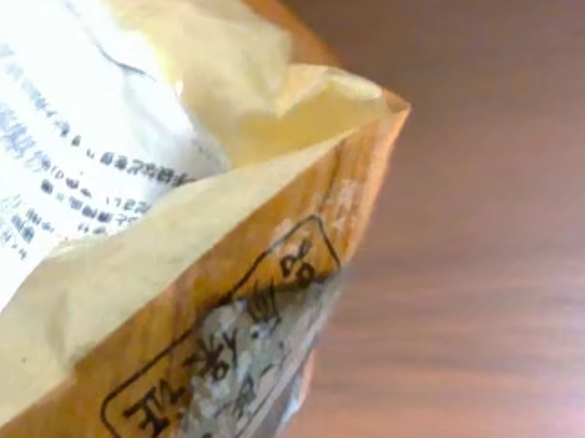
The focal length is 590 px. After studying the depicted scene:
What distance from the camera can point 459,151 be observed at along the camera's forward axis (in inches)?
6.71

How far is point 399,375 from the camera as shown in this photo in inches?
8.11

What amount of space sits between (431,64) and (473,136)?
23 millimetres

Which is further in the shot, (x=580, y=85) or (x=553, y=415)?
(x=553, y=415)

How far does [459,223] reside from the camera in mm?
180

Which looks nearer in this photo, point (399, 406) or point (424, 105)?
point (424, 105)

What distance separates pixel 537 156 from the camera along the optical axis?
0.555 ft

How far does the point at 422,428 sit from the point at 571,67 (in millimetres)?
126

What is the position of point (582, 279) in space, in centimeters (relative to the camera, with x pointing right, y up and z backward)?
(8.0, -1.7, -18.4)

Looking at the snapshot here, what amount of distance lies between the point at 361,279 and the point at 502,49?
7.6 centimetres

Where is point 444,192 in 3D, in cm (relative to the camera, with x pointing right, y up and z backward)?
(4.1, 0.7, -17.6)

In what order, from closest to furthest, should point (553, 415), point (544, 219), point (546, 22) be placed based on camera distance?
point (546, 22), point (544, 219), point (553, 415)

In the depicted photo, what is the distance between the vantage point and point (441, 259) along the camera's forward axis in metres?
0.185

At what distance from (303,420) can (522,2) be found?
0.152 m

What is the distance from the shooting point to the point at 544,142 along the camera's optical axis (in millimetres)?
167

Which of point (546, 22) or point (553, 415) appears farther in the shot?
point (553, 415)

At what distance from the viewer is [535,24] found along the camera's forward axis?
0.155m

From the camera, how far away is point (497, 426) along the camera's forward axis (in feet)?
0.692

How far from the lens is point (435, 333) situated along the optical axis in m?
0.197

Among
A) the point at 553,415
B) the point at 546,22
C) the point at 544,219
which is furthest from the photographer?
the point at 553,415

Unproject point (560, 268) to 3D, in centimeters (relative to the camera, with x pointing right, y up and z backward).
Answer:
(7.4, -1.4, -18.3)

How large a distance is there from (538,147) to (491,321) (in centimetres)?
5.6

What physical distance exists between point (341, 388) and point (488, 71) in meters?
0.114
